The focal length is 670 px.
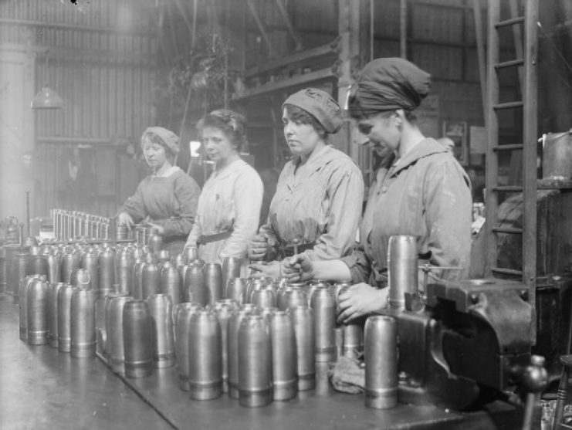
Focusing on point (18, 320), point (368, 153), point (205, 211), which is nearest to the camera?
point (18, 320)

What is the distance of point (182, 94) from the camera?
488 inches

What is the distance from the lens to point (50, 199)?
556 inches

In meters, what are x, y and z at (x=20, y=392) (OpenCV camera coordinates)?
(-0.77, 0.52, 1.94)

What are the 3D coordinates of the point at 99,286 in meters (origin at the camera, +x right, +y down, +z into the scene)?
(-0.87, 0.33, 3.13)

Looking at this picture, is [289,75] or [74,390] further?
[289,75]

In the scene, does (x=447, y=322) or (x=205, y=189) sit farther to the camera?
(x=205, y=189)

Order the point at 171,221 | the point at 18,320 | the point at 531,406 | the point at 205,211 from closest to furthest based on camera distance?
the point at 531,406
the point at 18,320
the point at 205,211
the point at 171,221

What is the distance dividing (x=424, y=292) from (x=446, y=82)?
11.5 m

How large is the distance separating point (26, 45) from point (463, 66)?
29.1 ft

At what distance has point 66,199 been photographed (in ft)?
45.9

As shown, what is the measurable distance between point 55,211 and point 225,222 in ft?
10.5

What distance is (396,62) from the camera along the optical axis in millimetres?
2277

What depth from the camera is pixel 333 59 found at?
7.87m

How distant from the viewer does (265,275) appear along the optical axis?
2.78m

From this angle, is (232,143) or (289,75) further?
(289,75)

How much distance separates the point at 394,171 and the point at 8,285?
255cm

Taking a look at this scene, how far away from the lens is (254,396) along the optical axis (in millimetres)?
1682

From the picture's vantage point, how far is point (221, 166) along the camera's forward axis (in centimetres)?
439

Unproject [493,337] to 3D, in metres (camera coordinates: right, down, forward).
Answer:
(0.48, 0.29, 1.56)

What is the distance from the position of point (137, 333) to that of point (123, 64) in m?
13.6

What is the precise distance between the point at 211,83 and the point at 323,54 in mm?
3555

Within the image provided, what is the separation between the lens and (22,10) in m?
14.0
